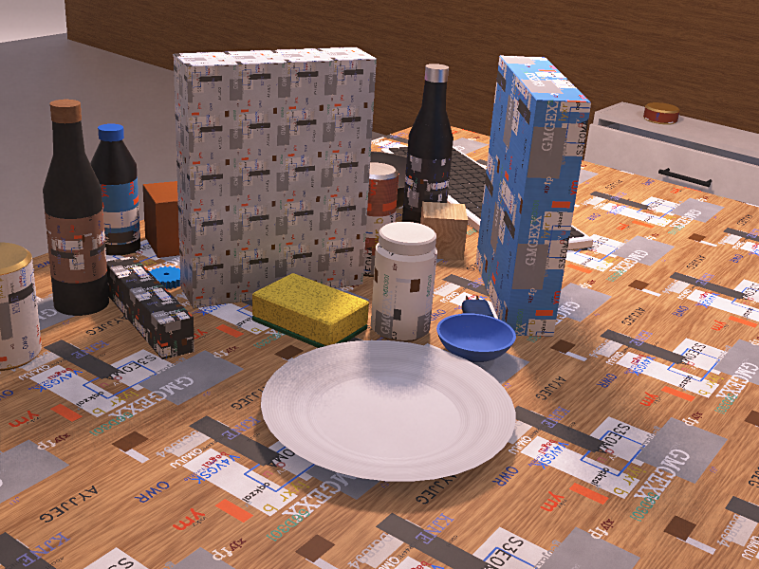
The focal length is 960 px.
### Straight-line distance, the box at pixel (271, 169) to the bowl at pixel (475, 337) in inches?
11.5 inches

### What is the Euclidean distance between the sponge at pixel (309, 311) and the jar at pixel (403, 282) in inches?
4.2 inches

### Range to the box at pixel (271, 169) in inches?
41.6 inches

### Say which is nearer to the lens: the surface at (365, 3) or the bowl at pixel (475, 337).
The bowl at pixel (475, 337)

### How much distance separates the camera from the jar at pixel (403, 282) in inches?
39.8 inches

### What's the depth of the surface at (297, 116) in this frame in inches?
41.1 inches

### If I'm looking through this camera, how far away is the surface at (200, 296) in inches?
42.8 inches

### How far is it from the surface at (365, 3) over to the surface at (219, 102) in inches?
140.7 inches

